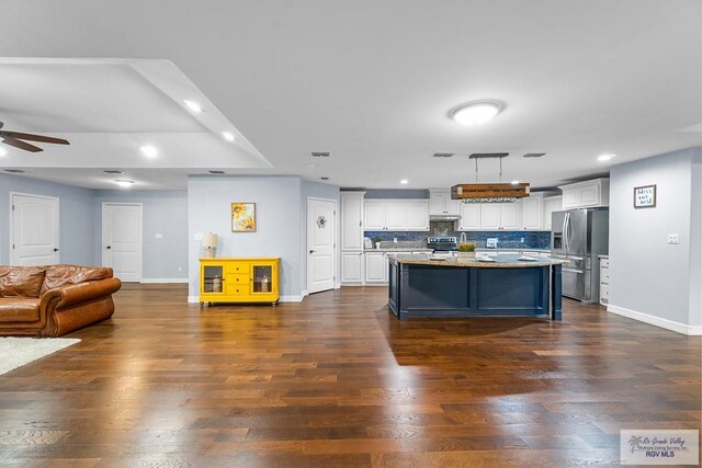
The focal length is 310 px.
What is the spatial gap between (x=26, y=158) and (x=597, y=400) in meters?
8.06

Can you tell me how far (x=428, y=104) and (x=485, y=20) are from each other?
1.04 metres

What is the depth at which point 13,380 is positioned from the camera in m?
2.70

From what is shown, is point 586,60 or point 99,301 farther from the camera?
point 99,301

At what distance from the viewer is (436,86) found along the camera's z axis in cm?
228

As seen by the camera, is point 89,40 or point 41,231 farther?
point 41,231

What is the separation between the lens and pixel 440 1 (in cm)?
144

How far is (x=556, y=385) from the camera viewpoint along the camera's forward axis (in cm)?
264

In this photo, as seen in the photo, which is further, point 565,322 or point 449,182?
point 449,182

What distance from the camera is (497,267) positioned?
182 inches

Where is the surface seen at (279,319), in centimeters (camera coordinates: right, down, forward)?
(-108, 128, 468)

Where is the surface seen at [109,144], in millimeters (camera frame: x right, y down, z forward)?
(-3802, -1414, 4914)

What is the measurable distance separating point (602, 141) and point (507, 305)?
2520mm

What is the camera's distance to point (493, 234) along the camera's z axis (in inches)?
317

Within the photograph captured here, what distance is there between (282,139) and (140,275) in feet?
21.9

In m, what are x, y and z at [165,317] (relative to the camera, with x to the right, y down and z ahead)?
(-2.85, 1.28, 4.79)

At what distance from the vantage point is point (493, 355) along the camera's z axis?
10.7 feet

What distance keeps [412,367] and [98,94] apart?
14.7 feet

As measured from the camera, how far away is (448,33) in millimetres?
1675

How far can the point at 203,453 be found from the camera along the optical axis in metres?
1.84

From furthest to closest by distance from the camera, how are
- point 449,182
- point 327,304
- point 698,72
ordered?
point 449,182 > point 327,304 > point 698,72

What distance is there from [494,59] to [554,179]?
17.4ft

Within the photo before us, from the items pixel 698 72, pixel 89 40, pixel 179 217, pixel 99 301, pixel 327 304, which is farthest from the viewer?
pixel 179 217
